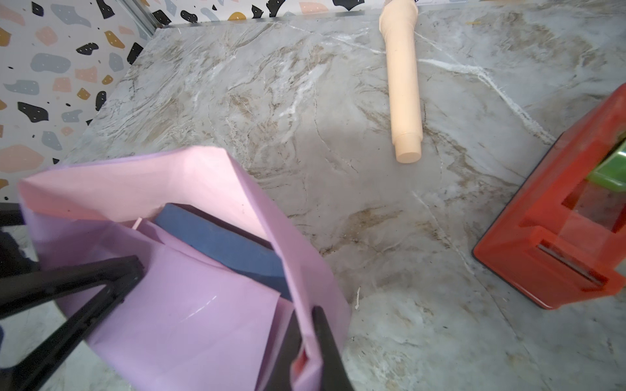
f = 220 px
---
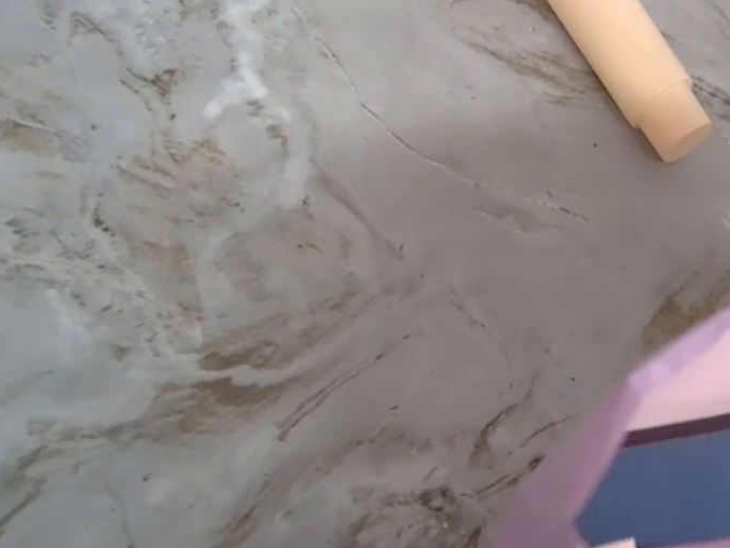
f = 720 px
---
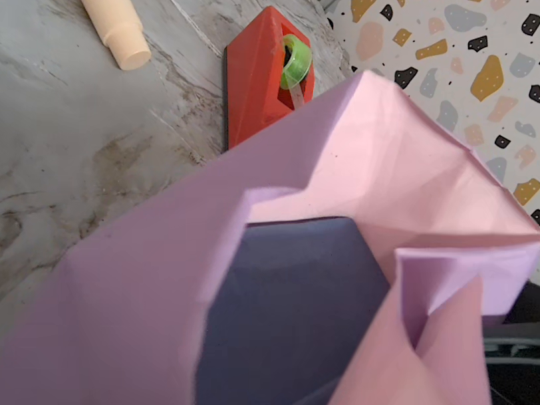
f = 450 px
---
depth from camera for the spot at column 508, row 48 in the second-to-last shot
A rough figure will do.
0.32 m
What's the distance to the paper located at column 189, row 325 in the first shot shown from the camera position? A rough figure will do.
0.11 m
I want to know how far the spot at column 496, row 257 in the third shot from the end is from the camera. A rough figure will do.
0.17 m
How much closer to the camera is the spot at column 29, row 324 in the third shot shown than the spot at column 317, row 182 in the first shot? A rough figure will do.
0.15 m
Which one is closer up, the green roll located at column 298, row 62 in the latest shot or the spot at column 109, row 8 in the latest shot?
The spot at column 109, row 8 in the latest shot
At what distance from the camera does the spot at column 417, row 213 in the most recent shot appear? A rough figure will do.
0.14 m
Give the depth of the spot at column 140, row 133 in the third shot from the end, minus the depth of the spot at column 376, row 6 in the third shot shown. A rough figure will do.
-0.37 m
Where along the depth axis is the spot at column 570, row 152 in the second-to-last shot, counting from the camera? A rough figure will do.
0.30 m
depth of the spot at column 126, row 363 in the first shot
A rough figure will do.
0.11 m
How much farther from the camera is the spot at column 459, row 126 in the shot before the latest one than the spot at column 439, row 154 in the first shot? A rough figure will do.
0.06 m
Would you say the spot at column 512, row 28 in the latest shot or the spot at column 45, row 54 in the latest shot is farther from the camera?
The spot at column 512, row 28 in the latest shot
